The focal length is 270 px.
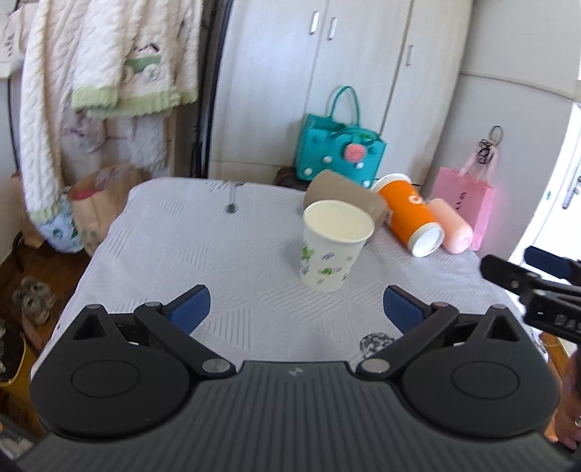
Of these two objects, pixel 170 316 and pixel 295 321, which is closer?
pixel 170 316

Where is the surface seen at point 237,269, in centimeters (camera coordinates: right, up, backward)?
(-6.1, -4.8, -28.3)

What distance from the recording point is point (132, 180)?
2.928 feet

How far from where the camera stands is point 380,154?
2.975 feet

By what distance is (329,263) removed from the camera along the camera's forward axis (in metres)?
0.252

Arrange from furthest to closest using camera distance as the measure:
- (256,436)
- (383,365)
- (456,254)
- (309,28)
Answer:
(309,28) → (456,254) → (383,365) → (256,436)

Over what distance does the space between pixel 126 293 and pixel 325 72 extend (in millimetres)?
964

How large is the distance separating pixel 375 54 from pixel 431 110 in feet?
1.253

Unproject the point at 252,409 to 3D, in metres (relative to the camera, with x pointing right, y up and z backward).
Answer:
(-0.009, -0.038, -0.046)

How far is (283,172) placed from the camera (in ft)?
3.307

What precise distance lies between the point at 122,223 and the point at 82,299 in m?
0.127

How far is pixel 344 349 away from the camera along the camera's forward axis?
0.223 m

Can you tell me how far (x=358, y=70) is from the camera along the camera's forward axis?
0.902 m

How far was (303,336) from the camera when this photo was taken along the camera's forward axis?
0.228 metres

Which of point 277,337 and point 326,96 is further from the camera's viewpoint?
point 326,96

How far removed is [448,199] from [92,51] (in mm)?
1262

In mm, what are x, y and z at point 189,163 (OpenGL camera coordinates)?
(-520, 308, -1256)

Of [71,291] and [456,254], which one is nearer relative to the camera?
[456,254]

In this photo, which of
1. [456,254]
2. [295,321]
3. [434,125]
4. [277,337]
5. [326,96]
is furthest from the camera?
[434,125]

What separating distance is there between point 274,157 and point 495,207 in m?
0.885

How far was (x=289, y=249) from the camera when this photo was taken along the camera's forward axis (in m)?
0.332

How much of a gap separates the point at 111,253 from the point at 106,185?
0.744m

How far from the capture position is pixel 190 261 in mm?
276
